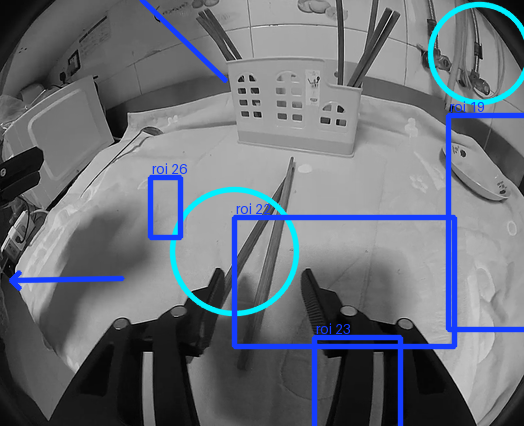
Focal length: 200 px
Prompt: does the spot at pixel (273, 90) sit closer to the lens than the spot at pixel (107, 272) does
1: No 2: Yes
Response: 1: No

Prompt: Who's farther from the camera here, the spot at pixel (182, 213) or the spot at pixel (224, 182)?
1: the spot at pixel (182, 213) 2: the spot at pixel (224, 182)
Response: 2: the spot at pixel (224, 182)

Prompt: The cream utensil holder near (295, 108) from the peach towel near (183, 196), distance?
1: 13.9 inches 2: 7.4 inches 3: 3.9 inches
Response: 2: 7.4 inches

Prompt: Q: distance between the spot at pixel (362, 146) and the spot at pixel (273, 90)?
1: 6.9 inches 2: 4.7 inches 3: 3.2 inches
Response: 1: 6.9 inches

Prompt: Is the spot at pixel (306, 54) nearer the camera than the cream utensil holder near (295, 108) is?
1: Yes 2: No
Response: 2: No

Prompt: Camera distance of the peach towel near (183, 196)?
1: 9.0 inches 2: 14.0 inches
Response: 1: 9.0 inches

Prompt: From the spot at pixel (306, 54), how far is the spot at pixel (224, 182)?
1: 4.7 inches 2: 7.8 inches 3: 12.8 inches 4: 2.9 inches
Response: 3: 12.8 inches

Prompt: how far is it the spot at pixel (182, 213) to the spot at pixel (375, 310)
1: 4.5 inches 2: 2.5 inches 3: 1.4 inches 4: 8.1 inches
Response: 4: 8.1 inches

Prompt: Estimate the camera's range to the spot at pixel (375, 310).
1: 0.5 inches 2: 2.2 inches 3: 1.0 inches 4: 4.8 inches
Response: 4: 4.8 inches

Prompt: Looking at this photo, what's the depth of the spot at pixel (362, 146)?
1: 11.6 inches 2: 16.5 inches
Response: 1: 11.6 inches

